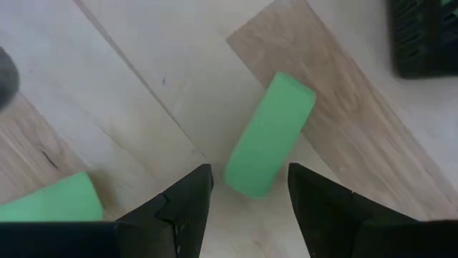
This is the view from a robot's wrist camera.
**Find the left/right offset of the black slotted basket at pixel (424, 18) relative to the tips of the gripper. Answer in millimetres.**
69 millimetres right

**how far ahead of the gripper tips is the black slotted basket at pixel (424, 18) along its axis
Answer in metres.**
0.008 metres

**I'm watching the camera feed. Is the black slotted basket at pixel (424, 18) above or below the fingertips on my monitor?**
above

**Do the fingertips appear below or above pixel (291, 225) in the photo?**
above

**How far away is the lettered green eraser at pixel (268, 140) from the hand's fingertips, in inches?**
0.8 inches

